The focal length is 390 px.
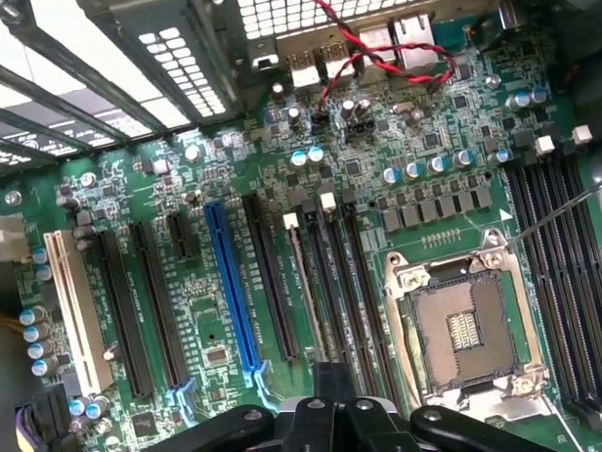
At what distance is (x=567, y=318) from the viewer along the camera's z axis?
0.682ft

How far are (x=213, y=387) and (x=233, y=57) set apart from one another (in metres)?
0.171

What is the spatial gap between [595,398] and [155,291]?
24.4 cm

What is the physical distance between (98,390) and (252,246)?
0.353ft

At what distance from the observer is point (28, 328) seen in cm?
20.0

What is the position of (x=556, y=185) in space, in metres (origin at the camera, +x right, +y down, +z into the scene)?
(0.140, -0.022, 0.208)

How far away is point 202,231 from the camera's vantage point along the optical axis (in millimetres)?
211

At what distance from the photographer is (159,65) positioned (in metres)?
0.136

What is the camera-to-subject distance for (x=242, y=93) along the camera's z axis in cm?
20.9

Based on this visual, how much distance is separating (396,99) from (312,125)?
5.1 cm

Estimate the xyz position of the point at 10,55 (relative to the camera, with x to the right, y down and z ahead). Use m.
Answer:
(-0.086, -0.051, 0.114)

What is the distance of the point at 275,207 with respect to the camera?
20.9 centimetres

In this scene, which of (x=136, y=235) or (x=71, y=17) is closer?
(x=71, y=17)

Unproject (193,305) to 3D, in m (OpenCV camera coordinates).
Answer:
(-0.059, 0.044, 0.210)

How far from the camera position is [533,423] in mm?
211

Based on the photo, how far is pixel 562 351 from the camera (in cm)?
20.7

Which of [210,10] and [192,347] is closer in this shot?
[210,10]

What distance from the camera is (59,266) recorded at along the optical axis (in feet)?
0.636

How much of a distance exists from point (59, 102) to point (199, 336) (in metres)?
0.130

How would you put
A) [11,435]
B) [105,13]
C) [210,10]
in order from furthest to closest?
[11,435] > [210,10] > [105,13]

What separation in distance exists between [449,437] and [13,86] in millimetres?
167

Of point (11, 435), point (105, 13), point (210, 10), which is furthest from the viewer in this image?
point (11, 435)

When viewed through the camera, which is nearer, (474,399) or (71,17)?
(71,17)
